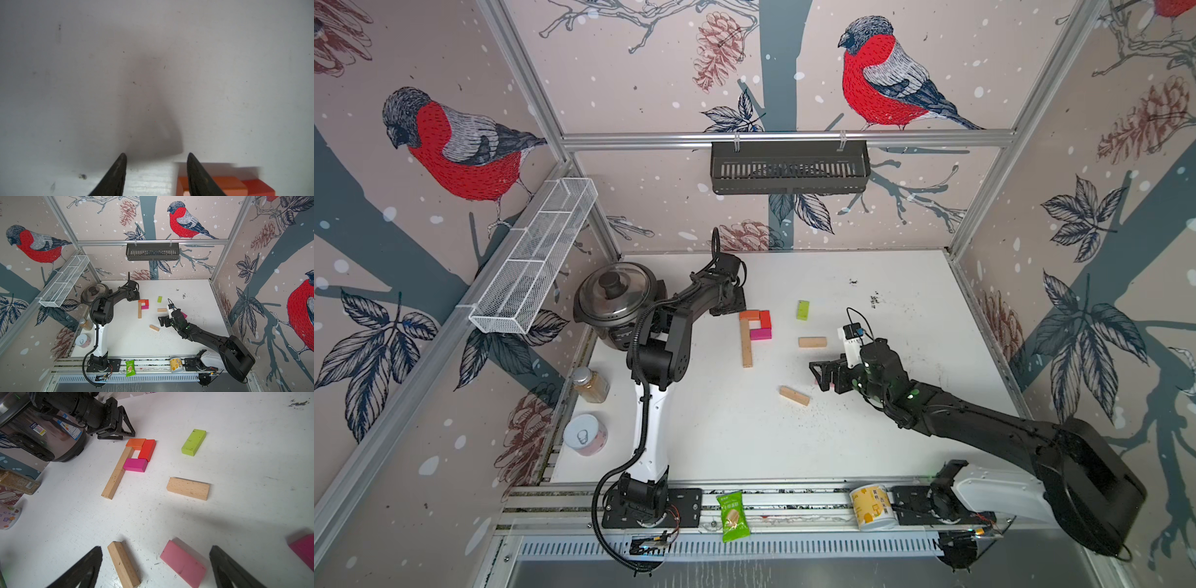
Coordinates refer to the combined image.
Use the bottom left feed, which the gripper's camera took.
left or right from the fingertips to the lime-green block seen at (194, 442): Right.
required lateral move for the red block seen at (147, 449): Left.
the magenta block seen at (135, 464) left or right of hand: Left.
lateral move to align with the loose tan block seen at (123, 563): Left by 0.05 m.
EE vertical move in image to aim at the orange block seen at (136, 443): Up.
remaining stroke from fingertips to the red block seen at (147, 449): 0.24 m.
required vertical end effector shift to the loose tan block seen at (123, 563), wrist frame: Down by 0.09 m.
